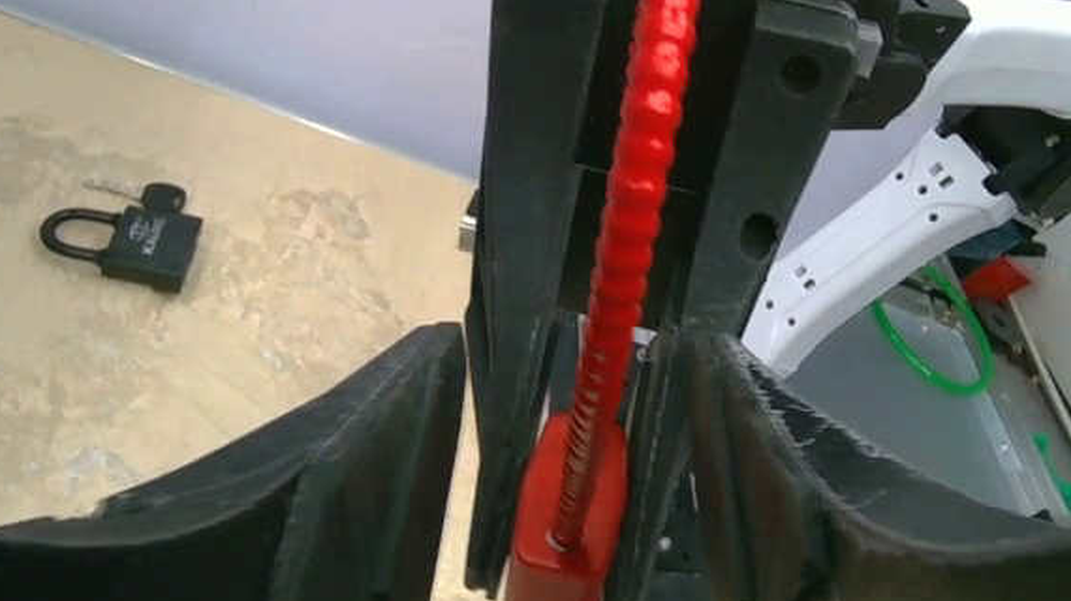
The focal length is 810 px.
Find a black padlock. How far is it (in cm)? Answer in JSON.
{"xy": [149, 254], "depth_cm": 51.8}
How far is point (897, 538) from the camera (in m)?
0.06
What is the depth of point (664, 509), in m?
0.16
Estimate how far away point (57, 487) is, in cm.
42.4
